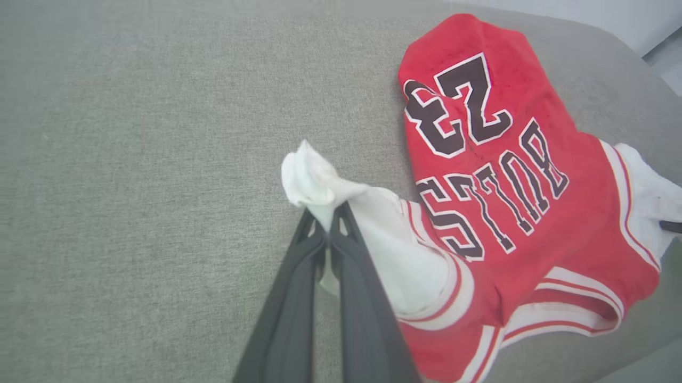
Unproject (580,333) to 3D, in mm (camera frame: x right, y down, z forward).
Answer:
(199, 124, 201)

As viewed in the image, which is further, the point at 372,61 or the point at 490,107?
the point at 372,61

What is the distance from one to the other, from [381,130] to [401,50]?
0.128 m

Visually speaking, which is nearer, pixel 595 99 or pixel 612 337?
pixel 612 337

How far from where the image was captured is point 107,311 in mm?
151

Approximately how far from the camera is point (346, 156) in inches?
8.59

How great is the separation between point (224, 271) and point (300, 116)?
0.138 metres

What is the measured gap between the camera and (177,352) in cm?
15.0

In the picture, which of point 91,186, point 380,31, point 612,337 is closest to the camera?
point 91,186

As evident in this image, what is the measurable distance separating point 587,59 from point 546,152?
30.8 centimetres

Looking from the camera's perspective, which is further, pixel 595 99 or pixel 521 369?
pixel 595 99

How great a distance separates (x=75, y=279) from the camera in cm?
15.4

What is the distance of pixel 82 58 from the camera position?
0.749 feet

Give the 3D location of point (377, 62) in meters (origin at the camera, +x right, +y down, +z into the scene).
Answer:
(0.042, -0.131, 0.280)

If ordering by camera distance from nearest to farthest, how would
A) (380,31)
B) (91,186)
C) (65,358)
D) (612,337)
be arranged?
(65,358), (91,186), (612,337), (380,31)

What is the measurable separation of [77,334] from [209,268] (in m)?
0.082

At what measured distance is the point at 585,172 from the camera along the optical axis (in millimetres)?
230

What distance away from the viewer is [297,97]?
239mm

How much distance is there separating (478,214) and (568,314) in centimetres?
12.3

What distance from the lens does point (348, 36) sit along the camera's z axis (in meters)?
0.297

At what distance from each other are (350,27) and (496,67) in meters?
0.172

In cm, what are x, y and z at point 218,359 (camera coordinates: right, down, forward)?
(-7.3, 10.7, 15.3)

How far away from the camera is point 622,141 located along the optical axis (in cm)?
29.6
